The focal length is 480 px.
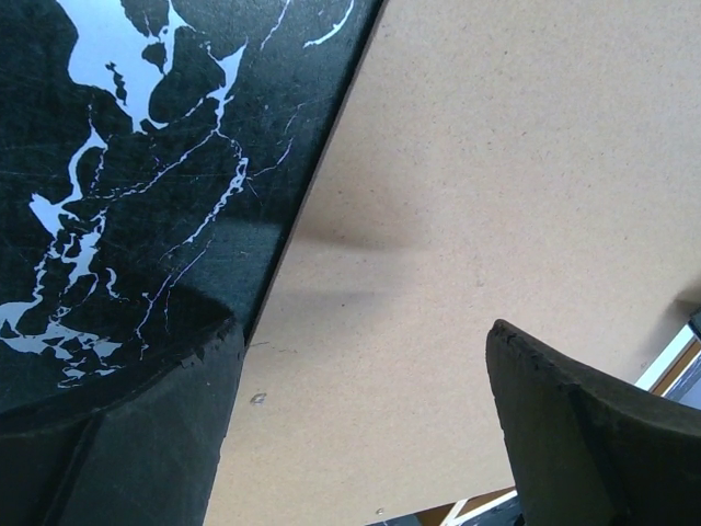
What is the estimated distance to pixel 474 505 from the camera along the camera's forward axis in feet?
1.152

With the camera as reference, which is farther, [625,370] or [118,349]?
[625,370]

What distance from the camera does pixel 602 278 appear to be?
0.232 m

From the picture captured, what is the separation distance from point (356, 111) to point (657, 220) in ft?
0.604

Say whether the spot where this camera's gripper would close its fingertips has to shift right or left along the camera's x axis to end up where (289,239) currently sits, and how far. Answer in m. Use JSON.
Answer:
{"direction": "left", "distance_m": 0.021}

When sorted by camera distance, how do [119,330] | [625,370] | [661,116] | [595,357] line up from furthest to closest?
[625,370]
[595,357]
[661,116]
[119,330]

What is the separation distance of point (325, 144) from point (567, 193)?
10.9cm

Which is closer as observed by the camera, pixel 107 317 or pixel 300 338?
pixel 107 317

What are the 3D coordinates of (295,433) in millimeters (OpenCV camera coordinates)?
(-22, 68, 190)

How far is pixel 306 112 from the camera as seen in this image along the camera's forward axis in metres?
0.120

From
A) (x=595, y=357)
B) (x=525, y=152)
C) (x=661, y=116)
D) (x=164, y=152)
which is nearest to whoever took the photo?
(x=164, y=152)

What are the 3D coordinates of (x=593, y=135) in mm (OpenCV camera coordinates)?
(90, -48, 172)

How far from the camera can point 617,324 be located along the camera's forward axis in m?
0.265

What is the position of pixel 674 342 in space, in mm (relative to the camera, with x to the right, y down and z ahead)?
(231, 57, 325)

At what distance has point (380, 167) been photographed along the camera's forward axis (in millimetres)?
138

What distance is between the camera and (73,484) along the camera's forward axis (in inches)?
2.60

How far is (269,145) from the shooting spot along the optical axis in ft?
0.395

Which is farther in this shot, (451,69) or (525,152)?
(525,152)

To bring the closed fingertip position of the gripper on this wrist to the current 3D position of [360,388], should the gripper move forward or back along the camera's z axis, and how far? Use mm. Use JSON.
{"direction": "forward", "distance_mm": 44}

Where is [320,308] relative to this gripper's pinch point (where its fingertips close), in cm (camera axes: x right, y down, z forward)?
(-1.4, -0.4, 0.9)

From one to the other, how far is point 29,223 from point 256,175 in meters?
0.051

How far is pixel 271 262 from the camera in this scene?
14.2cm

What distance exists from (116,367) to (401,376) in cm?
11.1

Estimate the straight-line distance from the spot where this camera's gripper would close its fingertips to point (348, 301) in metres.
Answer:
0.016

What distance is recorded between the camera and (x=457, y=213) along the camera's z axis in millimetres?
163

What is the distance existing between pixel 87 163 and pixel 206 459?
0.075 m

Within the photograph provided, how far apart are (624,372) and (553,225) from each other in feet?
0.580
